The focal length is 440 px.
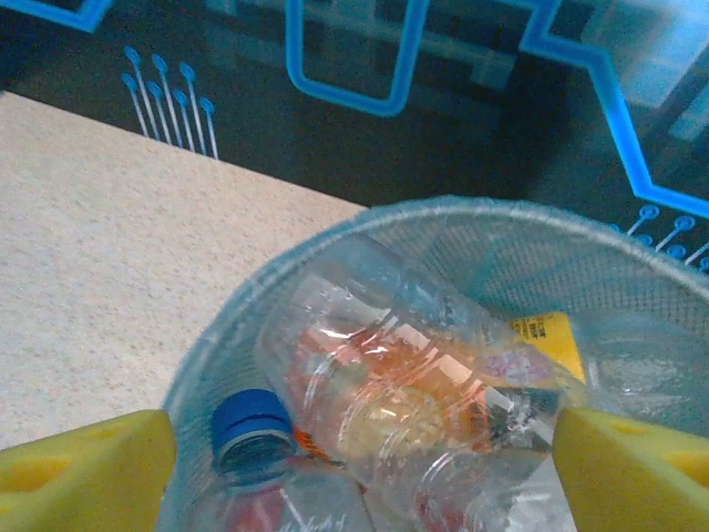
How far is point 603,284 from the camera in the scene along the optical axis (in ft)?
0.677

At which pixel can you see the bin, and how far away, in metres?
[334,236], 0.186 metres

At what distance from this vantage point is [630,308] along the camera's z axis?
0.670 feet

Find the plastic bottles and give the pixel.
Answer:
(410, 377)

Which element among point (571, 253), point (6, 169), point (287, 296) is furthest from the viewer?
point (6, 169)

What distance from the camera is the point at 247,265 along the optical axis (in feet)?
1.671

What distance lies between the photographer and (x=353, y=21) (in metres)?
0.399

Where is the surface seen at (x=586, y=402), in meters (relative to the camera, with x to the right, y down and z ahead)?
(0.085, 0.049, 0.159)

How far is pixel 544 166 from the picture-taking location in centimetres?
44.9

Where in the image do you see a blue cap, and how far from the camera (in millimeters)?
[249,427], 154 millimeters

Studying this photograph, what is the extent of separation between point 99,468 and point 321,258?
0.127 meters

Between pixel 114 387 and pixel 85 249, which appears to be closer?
pixel 114 387

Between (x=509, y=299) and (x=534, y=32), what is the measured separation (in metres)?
0.256

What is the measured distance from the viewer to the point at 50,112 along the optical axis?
2.044 feet

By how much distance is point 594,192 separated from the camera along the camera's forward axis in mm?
452

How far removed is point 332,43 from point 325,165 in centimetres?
15.5

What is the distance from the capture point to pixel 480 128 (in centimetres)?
44.0

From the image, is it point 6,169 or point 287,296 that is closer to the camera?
point 287,296

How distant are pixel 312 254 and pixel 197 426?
7.9cm

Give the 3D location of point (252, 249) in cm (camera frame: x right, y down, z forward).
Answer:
(-12.5, -2.5, 52.2)
